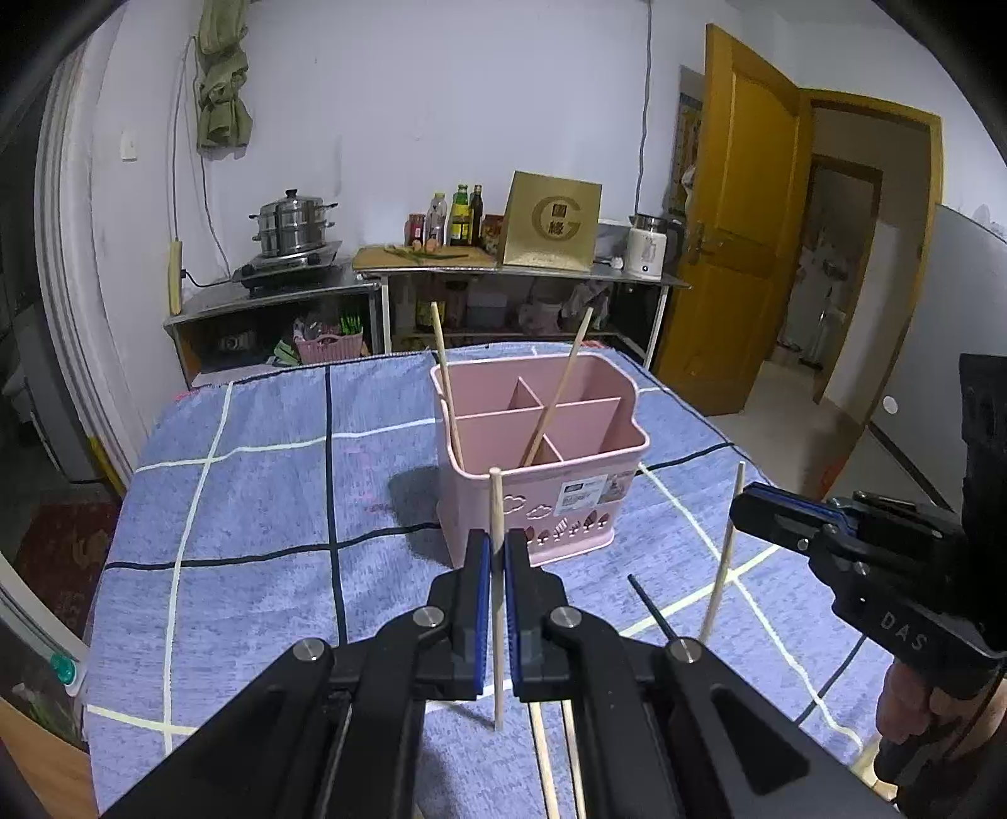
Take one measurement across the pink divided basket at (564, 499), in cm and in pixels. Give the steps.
True size ≈ 17.0 cm
Opposite edges: (537, 356), (547, 561)
Size in pixels = √((547 − 537)² + (561 − 356)²) = 205 px
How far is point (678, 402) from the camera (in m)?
0.555
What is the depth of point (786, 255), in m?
1.404
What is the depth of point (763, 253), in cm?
136.4
